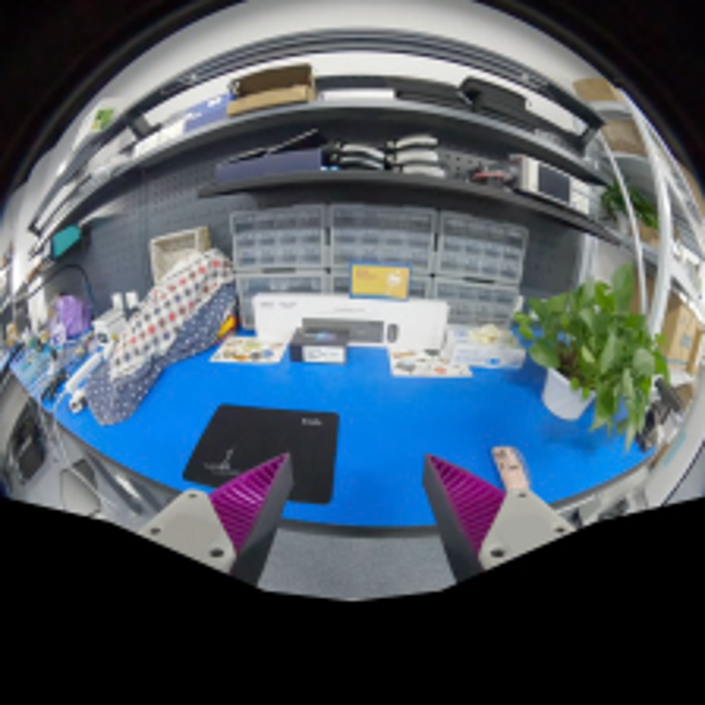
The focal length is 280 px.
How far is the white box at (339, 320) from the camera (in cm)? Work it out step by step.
Actual size ≈ 53.0 cm
Endpoints: (255, 316), (444, 325)
Apparent size = √((444 - 255)² + (325 - 316)²) = 189 px
Distance from the camera = focal length × actual size / apparent size = 280 × 53.0 / 189 = 78.5 cm
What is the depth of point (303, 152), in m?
0.51
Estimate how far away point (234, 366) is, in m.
0.68
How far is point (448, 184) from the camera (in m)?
0.48
